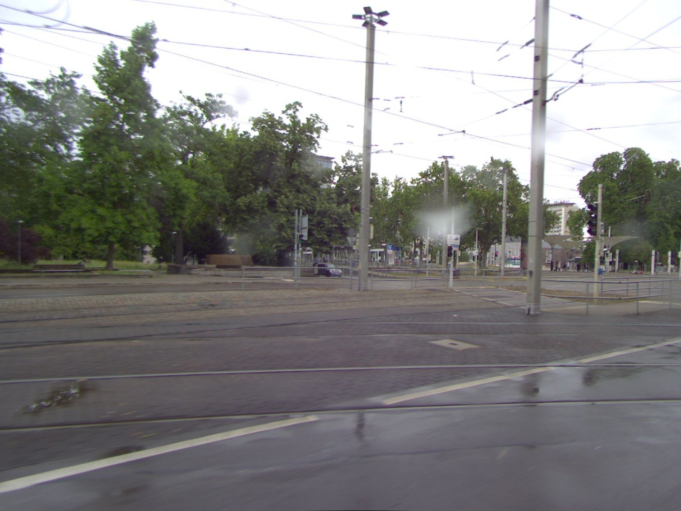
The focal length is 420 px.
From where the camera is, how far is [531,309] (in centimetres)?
1127

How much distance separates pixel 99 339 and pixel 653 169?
308ft

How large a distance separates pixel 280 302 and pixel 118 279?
1023 cm

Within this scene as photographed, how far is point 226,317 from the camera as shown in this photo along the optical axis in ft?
32.8

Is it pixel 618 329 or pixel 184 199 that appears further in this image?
pixel 184 199

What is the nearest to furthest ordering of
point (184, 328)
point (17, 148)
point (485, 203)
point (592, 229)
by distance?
point (184, 328)
point (592, 229)
point (17, 148)
point (485, 203)

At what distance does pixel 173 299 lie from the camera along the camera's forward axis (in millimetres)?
13760

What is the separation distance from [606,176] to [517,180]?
35047mm

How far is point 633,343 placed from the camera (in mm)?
7131

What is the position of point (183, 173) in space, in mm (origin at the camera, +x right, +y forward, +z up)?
(-11058, 30249, 5568)

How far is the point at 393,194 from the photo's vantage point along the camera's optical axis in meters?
65.7

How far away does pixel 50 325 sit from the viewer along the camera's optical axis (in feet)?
29.6

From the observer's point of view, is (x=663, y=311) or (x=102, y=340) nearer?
(x=102, y=340)

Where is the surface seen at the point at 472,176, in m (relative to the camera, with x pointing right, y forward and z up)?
(18.15, 56.89, 10.51)

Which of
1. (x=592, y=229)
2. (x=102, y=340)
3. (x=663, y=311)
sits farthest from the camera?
(x=592, y=229)

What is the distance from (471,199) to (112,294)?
43.5 meters

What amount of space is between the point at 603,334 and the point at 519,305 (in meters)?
4.85

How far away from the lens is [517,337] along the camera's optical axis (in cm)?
779

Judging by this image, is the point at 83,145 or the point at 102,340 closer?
the point at 102,340

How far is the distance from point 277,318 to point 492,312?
576cm

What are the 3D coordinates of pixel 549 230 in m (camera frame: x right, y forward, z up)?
(30.57, 59.90, 3.51)

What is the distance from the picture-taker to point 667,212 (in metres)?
72.5

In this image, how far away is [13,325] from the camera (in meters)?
9.44
